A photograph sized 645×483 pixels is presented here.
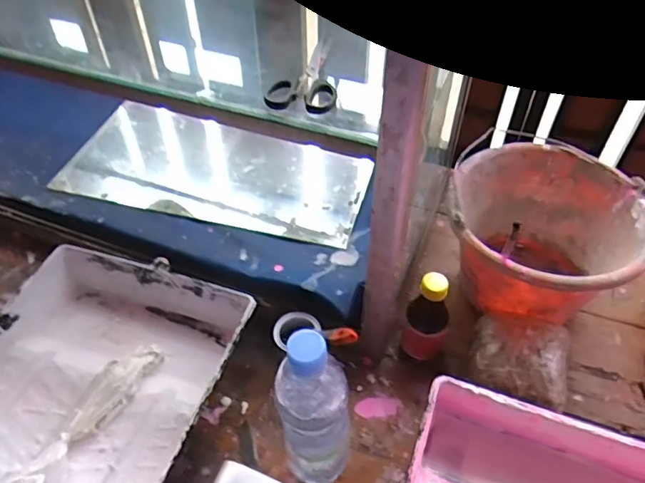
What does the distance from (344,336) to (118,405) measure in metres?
0.278

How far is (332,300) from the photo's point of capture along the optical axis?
0.666 m

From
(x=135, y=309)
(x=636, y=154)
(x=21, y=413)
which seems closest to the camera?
(x=21, y=413)

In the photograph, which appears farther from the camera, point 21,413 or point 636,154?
point 636,154

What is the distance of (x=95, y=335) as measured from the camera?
2.314 feet

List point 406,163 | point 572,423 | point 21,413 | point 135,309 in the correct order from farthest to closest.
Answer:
point 135,309
point 21,413
point 572,423
point 406,163

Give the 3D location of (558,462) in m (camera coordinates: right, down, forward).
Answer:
(0.275, 0.258, 0.618)

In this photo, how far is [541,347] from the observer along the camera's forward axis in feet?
2.029

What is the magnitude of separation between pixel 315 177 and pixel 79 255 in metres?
0.371

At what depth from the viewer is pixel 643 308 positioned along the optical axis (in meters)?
0.759

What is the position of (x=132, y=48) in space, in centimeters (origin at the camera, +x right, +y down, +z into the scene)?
(-30.3, -30.9, 84.6)

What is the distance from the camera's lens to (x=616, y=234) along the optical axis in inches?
27.63

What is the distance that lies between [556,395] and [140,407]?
47.9 cm

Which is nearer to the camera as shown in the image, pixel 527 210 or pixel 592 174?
pixel 592 174

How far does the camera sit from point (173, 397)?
0.631 meters

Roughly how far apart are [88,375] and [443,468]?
43.6 centimetres

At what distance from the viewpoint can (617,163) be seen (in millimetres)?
1256

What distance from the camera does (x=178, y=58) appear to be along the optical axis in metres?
1.534

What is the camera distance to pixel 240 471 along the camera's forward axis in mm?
373

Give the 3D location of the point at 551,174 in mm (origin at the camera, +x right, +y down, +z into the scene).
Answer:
(322, -94, 747)

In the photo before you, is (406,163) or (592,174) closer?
(406,163)

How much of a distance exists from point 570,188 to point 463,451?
387 millimetres

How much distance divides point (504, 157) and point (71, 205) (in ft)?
2.149
